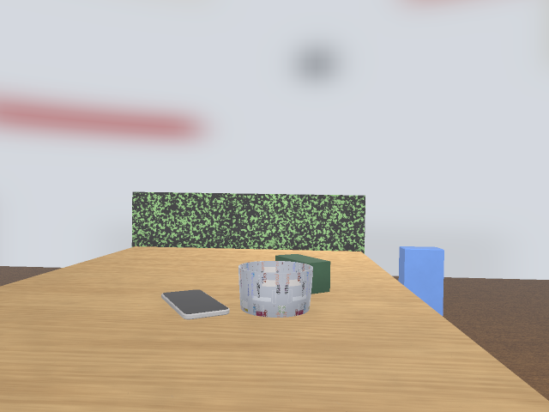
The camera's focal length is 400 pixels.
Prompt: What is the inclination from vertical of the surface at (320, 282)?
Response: 0°

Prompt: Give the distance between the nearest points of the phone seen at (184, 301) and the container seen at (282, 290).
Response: 2.3 cm

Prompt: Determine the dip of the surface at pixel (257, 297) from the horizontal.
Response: 86°

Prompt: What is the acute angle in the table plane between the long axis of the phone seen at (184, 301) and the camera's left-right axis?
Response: 61°

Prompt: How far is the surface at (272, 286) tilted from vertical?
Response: 3°

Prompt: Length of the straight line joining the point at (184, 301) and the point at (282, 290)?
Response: 17.5 cm

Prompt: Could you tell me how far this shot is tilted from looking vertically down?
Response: 89°

